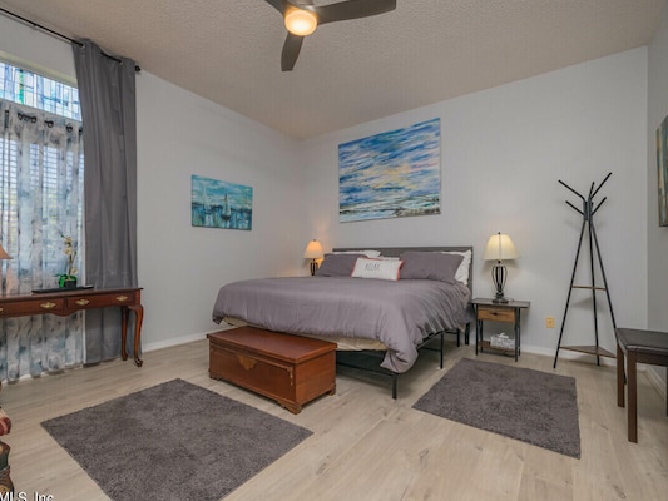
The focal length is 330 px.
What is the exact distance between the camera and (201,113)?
13.0 ft

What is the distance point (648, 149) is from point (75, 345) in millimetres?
5346

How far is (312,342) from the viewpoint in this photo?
2.44 metres

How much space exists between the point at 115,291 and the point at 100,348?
0.65 metres

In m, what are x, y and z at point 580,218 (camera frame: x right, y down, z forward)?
(2.39, -0.31, 3.37)

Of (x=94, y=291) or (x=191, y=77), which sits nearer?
(x=94, y=291)

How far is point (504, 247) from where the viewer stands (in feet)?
11.2

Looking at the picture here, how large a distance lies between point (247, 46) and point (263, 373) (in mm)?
2806

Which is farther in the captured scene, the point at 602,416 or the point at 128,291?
the point at 128,291

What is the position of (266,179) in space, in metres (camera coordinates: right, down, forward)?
(-1.00, -1.03, 4.85)

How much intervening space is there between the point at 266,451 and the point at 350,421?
56 centimetres

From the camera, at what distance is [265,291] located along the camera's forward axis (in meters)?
2.86

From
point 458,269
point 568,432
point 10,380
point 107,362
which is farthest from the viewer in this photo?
point 458,269

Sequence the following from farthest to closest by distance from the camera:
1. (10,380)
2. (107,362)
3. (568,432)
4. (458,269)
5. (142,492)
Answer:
(458,269) > (107,362) > (10,380) > (568,432) > (142,492)

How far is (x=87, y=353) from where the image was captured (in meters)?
2.89

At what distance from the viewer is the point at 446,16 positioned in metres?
2.68

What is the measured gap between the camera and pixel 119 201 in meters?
3.12

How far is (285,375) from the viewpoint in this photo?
2152 millimetres

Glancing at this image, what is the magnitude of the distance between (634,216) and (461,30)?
225 cm

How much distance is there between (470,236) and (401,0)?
247cm

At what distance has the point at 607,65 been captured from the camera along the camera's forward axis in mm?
3266

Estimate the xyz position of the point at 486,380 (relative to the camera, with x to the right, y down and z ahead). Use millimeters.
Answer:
(1225, 1049, 2740)

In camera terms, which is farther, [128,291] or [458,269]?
[458,269]
